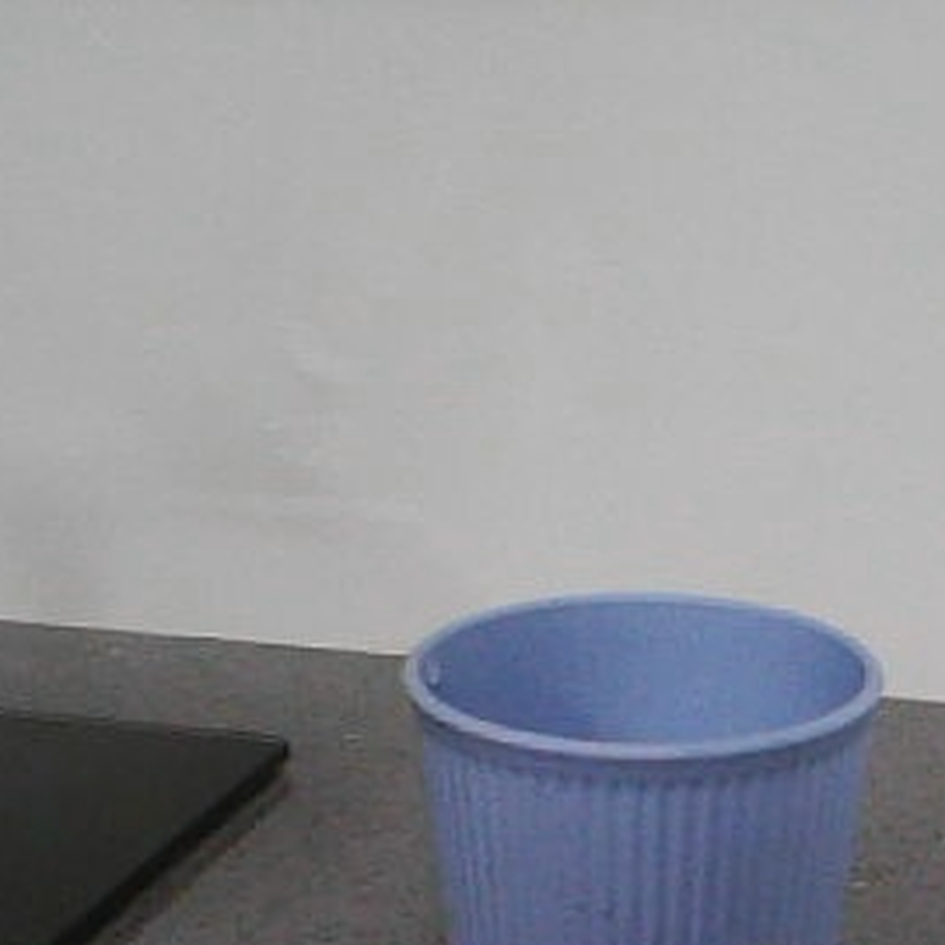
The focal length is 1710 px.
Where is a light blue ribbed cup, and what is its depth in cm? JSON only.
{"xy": [645, 757], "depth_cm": 25.5}
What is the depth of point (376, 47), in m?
0.570
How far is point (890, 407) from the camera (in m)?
0.570
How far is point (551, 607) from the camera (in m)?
0.327
